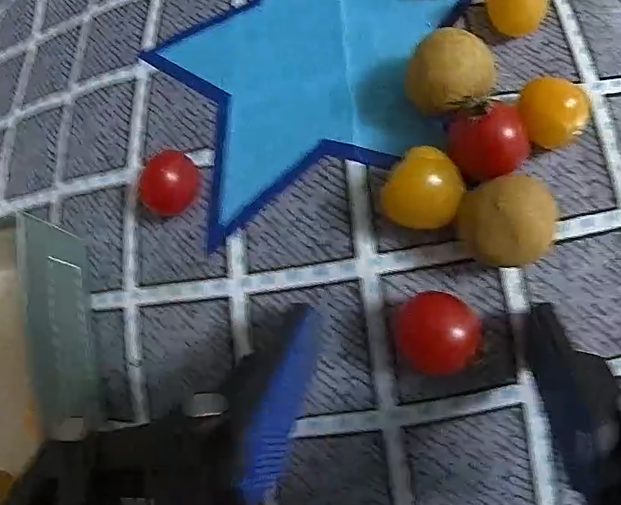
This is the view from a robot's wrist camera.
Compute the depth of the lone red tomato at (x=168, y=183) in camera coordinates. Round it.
around 14cm

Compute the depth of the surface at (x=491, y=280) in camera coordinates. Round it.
around 13cm

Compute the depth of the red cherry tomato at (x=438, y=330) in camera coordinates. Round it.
around 11cm

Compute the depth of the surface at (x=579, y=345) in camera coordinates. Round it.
around 12cm

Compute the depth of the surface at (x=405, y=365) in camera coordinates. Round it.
around 13cm

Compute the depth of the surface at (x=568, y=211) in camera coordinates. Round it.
around 12cm

